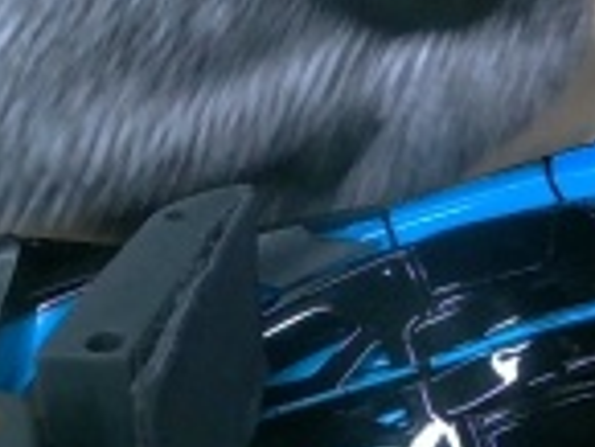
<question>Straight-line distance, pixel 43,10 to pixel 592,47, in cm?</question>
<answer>10</answer>
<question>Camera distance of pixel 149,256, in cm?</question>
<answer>8</answer>
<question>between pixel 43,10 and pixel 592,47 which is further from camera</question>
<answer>pixel 592,47</answer>
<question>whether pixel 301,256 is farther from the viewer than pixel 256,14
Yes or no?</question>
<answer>no</answer>
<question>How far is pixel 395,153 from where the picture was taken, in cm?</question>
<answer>14</answer>
